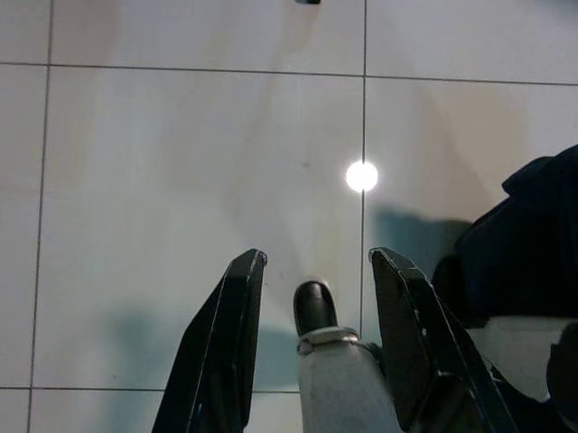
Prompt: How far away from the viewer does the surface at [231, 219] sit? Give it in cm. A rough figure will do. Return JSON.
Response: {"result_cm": 63}

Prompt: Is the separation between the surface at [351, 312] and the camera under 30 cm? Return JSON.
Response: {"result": false}

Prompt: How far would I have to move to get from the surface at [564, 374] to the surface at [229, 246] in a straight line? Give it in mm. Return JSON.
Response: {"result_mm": 474}

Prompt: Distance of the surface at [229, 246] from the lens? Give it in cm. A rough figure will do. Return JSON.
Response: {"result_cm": 63}

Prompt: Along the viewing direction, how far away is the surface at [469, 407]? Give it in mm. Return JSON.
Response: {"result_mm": 64}

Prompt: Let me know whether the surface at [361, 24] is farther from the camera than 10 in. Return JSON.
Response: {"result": true}

